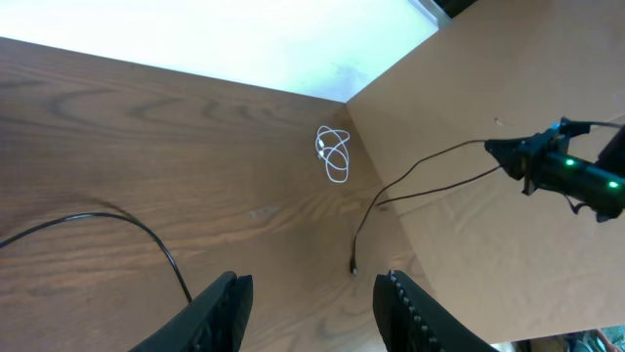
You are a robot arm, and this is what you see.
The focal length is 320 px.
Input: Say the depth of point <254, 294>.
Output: 51.5 cm
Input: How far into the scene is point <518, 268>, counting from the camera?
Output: 79.7 cm
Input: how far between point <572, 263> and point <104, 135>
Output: 98.0 cm
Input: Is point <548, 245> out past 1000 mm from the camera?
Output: no
